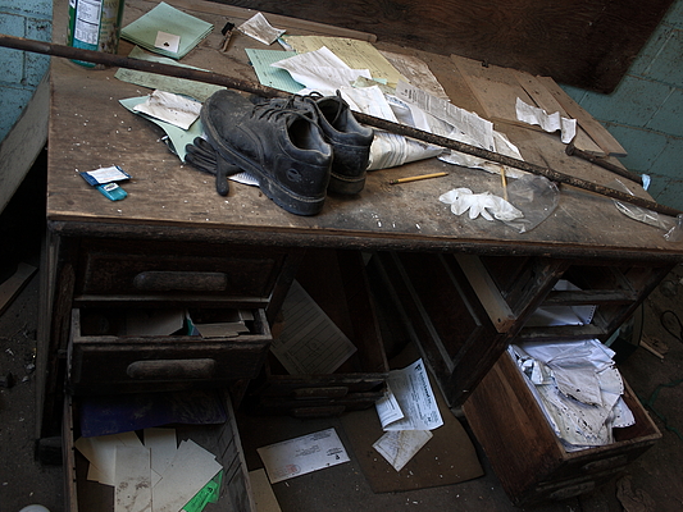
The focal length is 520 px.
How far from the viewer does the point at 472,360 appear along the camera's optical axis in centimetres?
166

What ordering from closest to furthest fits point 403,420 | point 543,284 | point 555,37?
point 543,284, point 403,420, point 555,37

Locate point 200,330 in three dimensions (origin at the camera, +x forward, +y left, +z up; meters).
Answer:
(1.04, 0.28, -0.15)

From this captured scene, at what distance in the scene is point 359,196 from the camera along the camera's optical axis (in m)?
1.11

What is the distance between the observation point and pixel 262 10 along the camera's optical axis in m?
1.67

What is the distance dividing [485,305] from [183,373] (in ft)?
2.97

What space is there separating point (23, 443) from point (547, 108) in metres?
1.95

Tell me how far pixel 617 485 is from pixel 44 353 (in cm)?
188

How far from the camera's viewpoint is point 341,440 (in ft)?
5.43

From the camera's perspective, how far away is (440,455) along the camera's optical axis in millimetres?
1719

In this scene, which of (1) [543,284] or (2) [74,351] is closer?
(2) [74,351]

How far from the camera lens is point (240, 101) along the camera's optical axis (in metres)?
1.07

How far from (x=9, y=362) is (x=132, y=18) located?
103 cm

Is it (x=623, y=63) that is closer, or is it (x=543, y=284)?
(x=543, y=284)

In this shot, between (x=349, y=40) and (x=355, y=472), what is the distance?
139cm

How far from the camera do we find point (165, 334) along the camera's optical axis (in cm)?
105

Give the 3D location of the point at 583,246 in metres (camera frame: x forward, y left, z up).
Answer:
(1.27, -0.60, 0.02)

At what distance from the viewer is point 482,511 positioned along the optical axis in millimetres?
1624

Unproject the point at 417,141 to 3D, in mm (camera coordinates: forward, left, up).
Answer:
(1312, -192, 291)

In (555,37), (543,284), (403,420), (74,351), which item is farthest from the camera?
(555,37)

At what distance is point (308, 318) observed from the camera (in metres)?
1.73

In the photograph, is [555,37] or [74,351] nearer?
[74,351]

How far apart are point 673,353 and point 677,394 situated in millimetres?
288
